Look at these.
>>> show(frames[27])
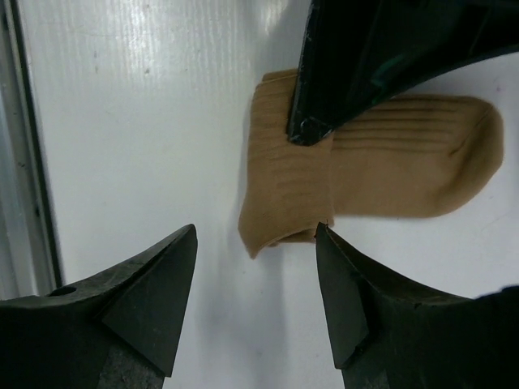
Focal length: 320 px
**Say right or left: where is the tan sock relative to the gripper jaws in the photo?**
right

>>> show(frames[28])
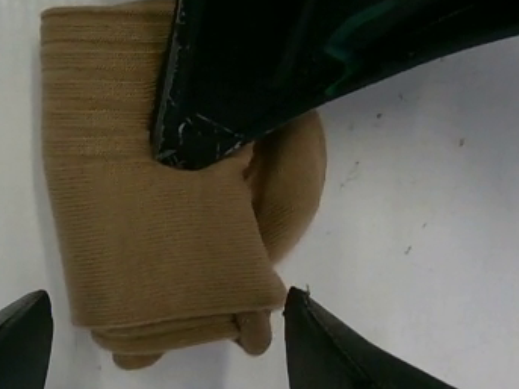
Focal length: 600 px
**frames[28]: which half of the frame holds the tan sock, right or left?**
left

